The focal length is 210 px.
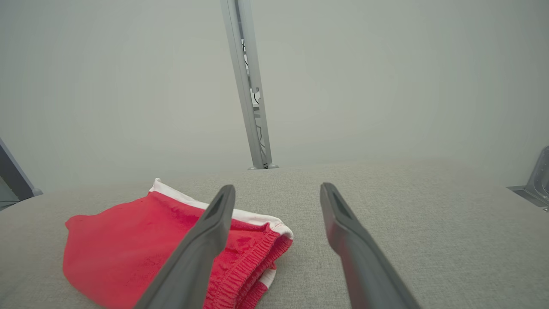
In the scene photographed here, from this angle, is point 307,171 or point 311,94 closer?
point 307,171

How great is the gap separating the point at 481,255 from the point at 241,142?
638mm

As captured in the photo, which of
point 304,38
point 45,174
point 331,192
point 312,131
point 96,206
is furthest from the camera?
point 45,174

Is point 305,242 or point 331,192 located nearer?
point 331,192

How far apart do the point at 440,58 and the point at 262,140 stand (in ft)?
1.85

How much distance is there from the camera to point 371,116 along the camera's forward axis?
2.144 ft

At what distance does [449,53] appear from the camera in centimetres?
55.4

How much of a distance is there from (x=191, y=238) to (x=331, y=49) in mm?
655

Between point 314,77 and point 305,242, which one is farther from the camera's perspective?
point 314,77

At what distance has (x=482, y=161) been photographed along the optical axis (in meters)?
0.68

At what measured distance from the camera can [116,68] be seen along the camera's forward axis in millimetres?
634

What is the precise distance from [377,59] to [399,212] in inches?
19.47

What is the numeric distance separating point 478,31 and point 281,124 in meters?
0.59

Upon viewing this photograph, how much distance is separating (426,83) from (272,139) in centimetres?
48.2

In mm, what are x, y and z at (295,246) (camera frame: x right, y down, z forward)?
(25, 86, 243)

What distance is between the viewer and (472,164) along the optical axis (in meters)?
0.69

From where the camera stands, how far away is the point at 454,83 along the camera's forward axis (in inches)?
23.04

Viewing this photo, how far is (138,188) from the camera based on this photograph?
45.1 centimetres

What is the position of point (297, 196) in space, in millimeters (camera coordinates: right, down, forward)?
(37, 38, 336)

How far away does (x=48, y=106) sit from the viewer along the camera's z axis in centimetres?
69.7

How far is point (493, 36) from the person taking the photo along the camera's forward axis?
1.712 ft

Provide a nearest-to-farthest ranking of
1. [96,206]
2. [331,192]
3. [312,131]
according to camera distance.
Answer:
[331,192], [96,206], [312,131]

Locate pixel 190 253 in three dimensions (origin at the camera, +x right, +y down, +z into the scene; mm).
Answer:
(-28, 27, 70)
